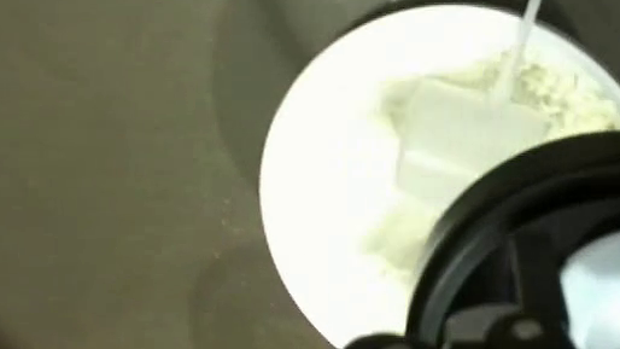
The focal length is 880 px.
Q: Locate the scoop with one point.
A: column 469, row 133
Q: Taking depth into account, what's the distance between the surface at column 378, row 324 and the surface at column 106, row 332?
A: 19.0 centimetres.
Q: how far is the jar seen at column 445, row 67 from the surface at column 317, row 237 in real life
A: I can't answer that: there isn't a jar in the photo.
